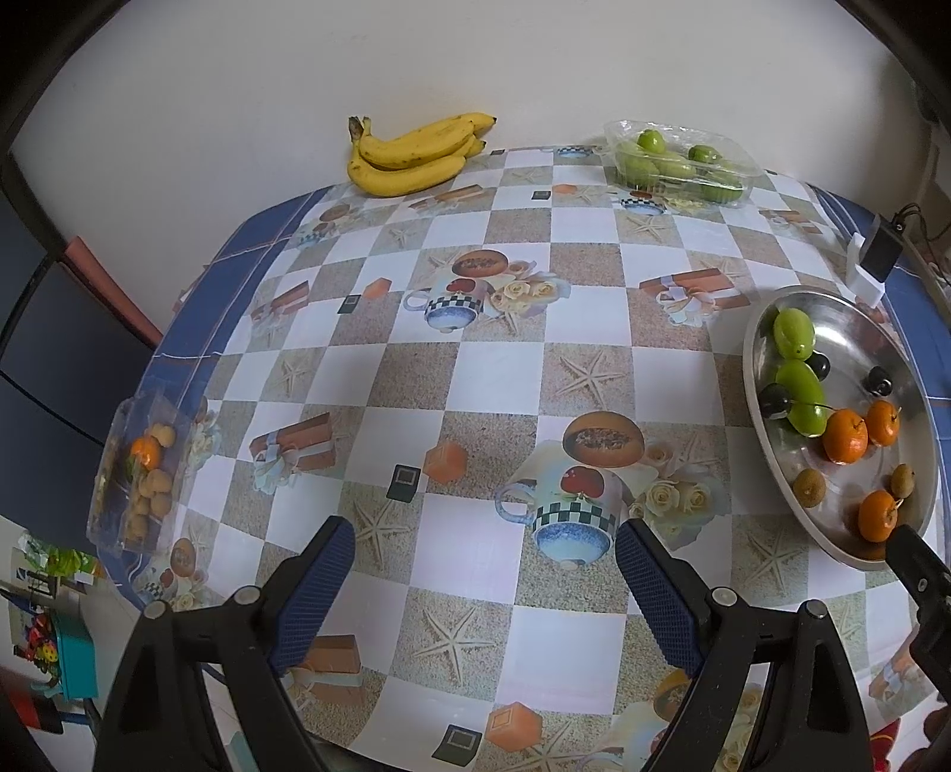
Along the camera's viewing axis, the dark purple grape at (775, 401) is 7.0 inches out.
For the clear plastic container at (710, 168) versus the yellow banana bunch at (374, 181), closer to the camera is the clear plastic container.
